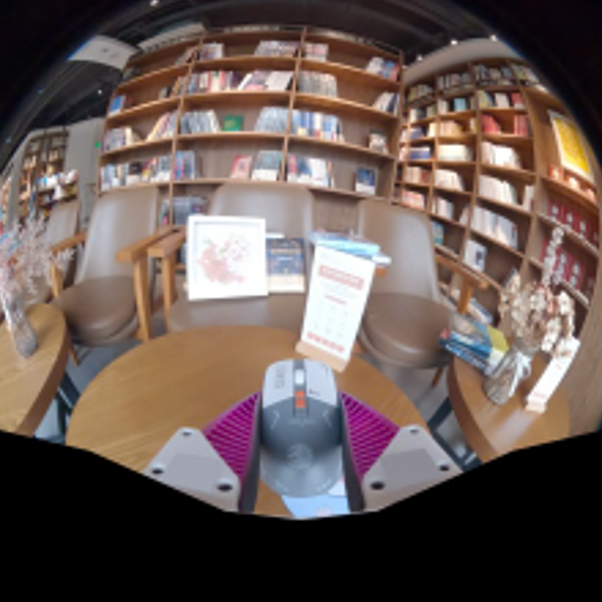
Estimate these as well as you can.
Would the spot at pixel [165, 376] be more than 0.9 metres from the camera in this shot? No
what is distance of the spot at pixel [463, 373] to the camera
Answer in m. 0.4
The spot at pixel [244, 171] is it farther from camera than the spot at pixel [149, 392]? Yes
Estimate depth: the spot at pixel [406, 149]. Answer in m. 2.9
Compare the depth of the spot at pixel [198, 201] and the spot at pixel [411, 149]; which is closer to the camera? spot at pixel [198, 201]
how far the spot at pixel [165, 376] from the spot at pixel [463, 373]
Answer in m. 0.6
Give an estimate of the distance between the spot at pixel [411, 149] and the spot at pixel [198, 201]. Answer in m. 3.1
